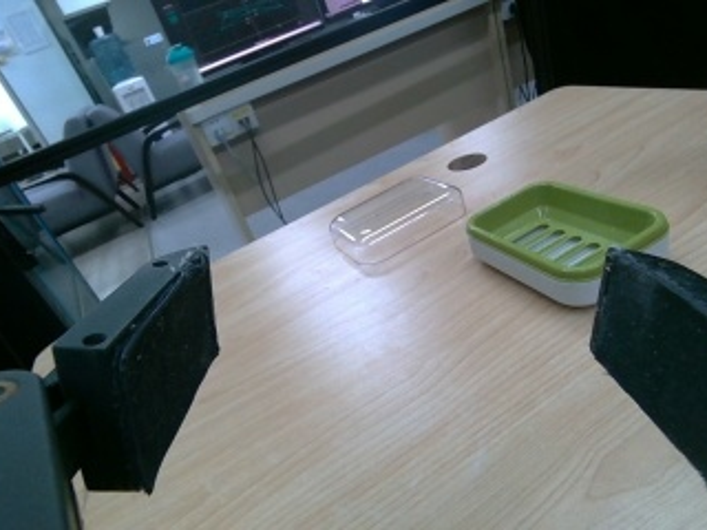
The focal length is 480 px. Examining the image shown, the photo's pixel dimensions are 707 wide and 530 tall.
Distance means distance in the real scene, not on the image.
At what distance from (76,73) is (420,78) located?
296.4cm

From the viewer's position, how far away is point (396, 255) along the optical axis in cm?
46.3

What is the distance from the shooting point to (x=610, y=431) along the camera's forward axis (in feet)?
0.81

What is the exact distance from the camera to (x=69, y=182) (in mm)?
2967

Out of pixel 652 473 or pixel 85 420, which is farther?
pixel 652 473

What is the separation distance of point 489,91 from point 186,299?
5.983ft

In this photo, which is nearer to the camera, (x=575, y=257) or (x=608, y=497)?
(x=608, y=497)

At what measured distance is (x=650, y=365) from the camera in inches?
3.32

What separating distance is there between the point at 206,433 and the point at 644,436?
10.83 inches

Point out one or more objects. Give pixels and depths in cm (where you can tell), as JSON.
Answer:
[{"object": "pale sheet", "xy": [27, 32], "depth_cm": 326.3}, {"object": "monitor", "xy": [241, 20]}]

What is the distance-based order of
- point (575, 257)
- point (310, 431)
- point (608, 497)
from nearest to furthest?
point (608, 497)
point (310, 431)
point (575, 257)

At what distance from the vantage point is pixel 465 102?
1705mm

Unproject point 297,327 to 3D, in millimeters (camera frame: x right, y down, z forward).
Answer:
(-49, 54, 415)

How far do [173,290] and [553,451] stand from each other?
233 mm

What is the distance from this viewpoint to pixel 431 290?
398 mm

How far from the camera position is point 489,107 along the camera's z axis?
174.1 cm

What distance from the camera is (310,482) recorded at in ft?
0.92

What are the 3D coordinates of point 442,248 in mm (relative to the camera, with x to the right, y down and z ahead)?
(83, -15, 446)
